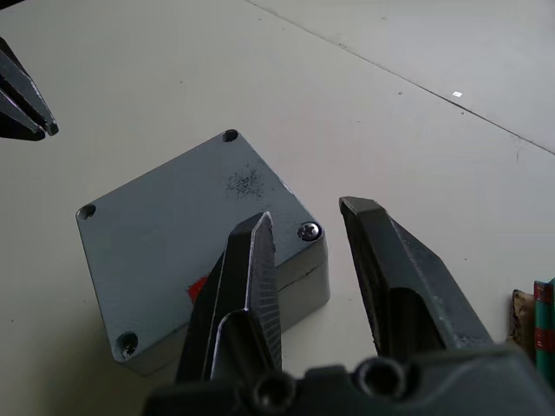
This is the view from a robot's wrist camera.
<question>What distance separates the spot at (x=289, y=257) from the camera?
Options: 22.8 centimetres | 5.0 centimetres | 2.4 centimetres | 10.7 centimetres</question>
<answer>10.7 centimetres</answer>
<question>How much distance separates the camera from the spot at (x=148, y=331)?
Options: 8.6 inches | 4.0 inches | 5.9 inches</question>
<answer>4.0 inches</answer>
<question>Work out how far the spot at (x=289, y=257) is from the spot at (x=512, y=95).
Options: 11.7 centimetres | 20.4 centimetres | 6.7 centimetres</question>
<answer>20.4 centimetres</answer>
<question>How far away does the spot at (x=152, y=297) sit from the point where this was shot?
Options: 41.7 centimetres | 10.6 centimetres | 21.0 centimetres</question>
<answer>10.6 centimetres</answer>
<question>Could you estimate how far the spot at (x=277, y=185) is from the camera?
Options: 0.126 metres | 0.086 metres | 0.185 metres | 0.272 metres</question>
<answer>0.126 metres</answer>
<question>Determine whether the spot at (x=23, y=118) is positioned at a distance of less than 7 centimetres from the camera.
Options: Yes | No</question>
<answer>No</answer>
